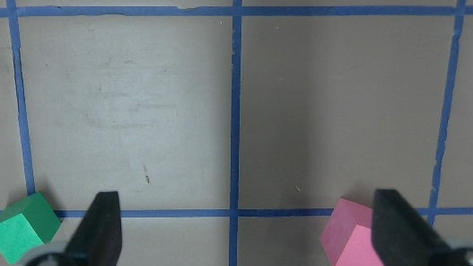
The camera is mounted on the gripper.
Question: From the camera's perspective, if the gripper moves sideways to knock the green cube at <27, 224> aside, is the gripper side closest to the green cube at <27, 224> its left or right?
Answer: Left

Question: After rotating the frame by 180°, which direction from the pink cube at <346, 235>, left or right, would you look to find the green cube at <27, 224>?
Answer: Right

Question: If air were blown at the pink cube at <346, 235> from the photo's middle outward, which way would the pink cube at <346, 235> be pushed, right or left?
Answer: Right

